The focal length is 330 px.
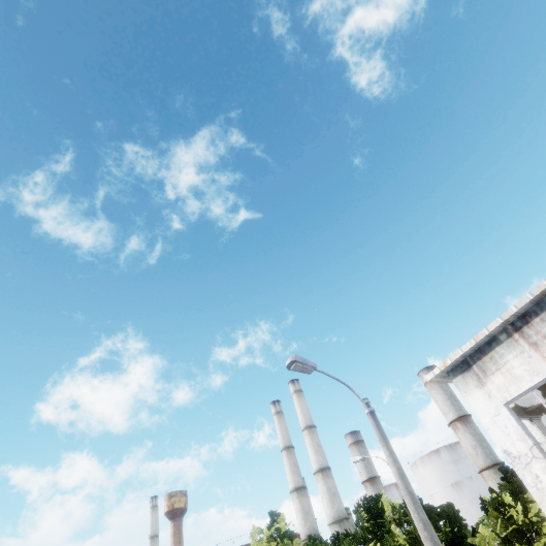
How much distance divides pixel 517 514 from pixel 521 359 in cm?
2190

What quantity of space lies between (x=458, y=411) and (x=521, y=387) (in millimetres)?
81460

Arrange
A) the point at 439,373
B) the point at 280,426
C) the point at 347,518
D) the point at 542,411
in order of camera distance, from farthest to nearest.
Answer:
1. the point at 280,426
2. the point at 347,518
3. the point at 542,411
4. the point at 439,373

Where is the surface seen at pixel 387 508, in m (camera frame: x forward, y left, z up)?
(23.46, -8.53, -17.55)

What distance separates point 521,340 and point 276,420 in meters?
52.8

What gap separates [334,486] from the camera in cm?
4347

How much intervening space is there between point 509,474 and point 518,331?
28372mm

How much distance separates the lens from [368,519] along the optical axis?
23.1 m

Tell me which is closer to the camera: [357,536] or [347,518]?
[357,536]

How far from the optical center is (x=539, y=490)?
913 centimetres

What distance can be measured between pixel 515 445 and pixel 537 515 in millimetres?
20267

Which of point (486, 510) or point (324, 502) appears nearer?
point (486, 510)

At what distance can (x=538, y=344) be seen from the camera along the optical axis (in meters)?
10.0

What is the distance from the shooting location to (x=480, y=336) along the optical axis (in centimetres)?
1116

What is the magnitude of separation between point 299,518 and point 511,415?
4736cm

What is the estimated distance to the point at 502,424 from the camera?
10333 mm

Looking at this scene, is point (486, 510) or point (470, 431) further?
point (470, 431)

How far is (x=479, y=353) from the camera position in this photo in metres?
11.5

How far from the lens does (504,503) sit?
23194mm

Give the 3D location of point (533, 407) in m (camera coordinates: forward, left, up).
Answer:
(12.20, -9.93, -5.17)

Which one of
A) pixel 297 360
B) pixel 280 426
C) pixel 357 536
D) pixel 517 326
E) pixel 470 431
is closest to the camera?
pixel 297 360

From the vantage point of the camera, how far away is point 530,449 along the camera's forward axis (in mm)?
9556

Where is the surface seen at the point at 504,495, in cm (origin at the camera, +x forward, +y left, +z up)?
(2557, -1877, -1817)
